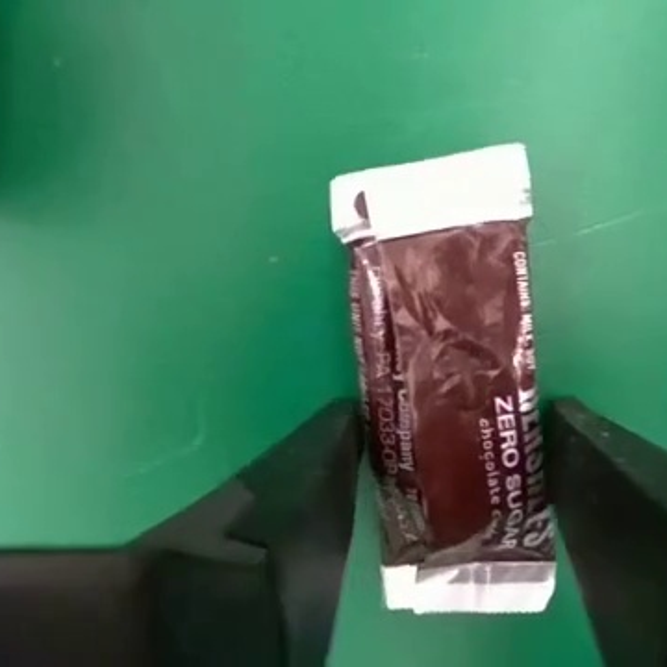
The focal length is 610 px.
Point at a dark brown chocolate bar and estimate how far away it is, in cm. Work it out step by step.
Position in the image: (428, 215)
Opposite edges: (429, 162), (459, 609)
Span in the image = sqrt((459 - 429)**2 + (609 - 162)**2) = 448 px
Real span ~ 6.9 cm
Depth = focal length * real span / span in the image = 610 * 6.9 / 448 = 9.4 cm
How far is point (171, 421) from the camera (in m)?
0.103
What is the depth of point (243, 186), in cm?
9.6
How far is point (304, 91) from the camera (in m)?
0.094
